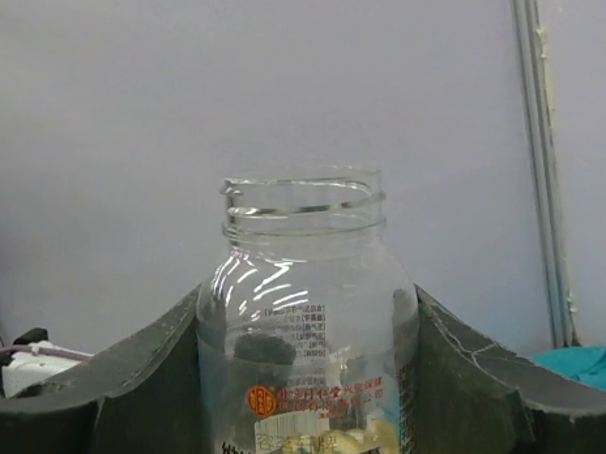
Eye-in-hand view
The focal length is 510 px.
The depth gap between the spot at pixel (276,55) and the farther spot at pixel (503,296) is 0.167 m.
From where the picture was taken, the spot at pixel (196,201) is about 0.882 m away.
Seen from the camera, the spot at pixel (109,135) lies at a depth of 0.840 m.
